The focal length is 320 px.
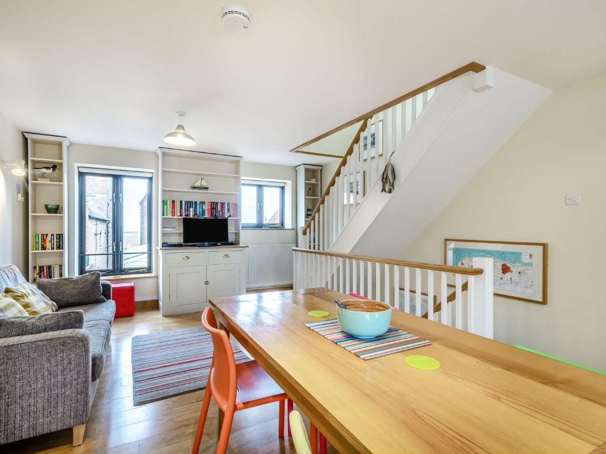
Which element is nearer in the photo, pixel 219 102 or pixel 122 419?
pixel 122 419

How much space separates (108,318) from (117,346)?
23.1 inches

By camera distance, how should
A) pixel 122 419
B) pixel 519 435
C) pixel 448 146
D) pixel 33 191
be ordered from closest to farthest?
pixel 519 435 < pixel 122 419 < pixel 448 146 < pixel 33 191

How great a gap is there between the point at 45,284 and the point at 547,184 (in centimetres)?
499

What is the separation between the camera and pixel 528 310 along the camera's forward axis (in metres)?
3.14

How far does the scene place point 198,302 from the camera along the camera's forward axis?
15.0ft

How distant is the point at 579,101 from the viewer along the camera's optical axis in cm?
275

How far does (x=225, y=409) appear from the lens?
1.26 metres

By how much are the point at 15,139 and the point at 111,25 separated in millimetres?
2832

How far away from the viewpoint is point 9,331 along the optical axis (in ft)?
5.64

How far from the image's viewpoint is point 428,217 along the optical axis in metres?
3.99

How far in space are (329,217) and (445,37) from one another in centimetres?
258

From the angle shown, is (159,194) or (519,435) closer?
(519,435)

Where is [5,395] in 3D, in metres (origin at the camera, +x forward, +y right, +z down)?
(1.59, -1.50, 0.85)

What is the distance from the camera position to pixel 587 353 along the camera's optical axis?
8.86 feet

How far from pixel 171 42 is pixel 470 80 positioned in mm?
2180

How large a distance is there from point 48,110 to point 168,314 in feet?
9.03

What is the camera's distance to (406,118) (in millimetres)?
3586

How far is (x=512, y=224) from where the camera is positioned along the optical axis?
3277 mm

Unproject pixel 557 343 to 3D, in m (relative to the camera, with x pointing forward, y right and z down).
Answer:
(2.90, 2.34, 1.07)

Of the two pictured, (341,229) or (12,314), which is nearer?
(12,314)

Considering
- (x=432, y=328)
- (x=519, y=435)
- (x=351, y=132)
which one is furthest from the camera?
(x=351, y=132)

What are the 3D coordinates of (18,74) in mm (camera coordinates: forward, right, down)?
(2436, -2198, -1180)
